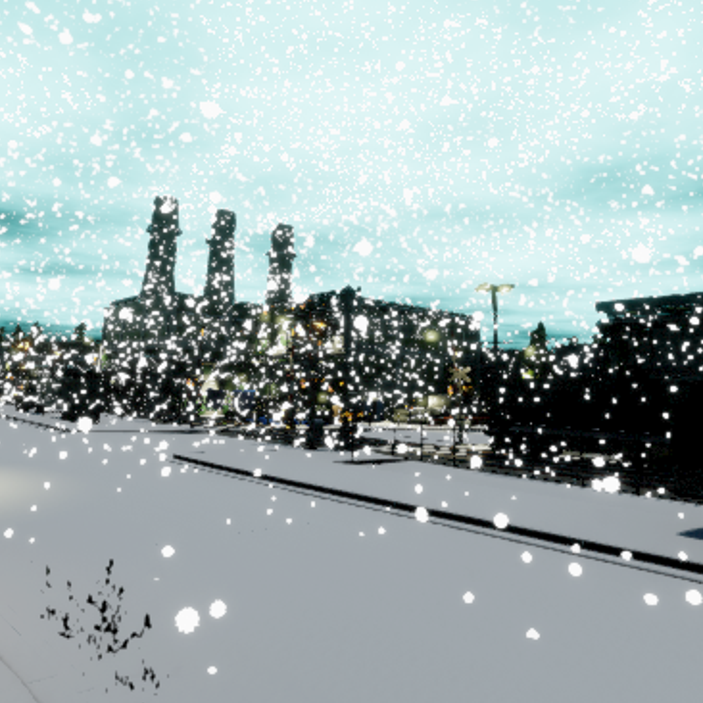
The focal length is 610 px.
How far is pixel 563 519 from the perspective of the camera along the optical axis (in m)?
16.9

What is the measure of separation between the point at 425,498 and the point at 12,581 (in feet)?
38.7

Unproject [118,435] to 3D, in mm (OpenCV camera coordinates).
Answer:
(-15820, 5328, 41685)

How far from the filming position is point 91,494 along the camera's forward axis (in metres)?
18.6

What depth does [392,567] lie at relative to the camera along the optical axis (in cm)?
1249

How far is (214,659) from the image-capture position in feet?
25.9

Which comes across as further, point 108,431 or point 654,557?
point 108,431

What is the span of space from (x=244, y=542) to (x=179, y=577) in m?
2.79

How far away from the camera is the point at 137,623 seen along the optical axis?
891cm

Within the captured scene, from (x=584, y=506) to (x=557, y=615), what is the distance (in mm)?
9769

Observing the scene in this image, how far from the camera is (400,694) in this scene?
734 centimetres

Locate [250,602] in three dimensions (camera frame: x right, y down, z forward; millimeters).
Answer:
(-1598, 3761, 10036)

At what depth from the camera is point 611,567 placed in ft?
43.9

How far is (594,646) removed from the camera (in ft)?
29.9

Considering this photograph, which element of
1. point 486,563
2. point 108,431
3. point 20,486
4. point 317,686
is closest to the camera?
point 317,686

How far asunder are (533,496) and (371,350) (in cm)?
5674

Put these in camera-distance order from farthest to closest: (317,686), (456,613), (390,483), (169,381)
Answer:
(169,381) > (390,483) > (456,613) > (317,686)

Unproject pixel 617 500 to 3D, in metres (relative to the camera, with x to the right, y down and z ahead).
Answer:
(8.77, 4.73, 21.93)

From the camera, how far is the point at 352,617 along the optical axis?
964 centimetres

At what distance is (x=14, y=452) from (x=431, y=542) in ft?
73.6

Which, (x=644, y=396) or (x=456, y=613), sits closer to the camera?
(x=456, y=613)

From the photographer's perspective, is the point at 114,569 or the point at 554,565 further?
the point at 554,565

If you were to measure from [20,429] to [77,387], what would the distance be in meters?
9.93
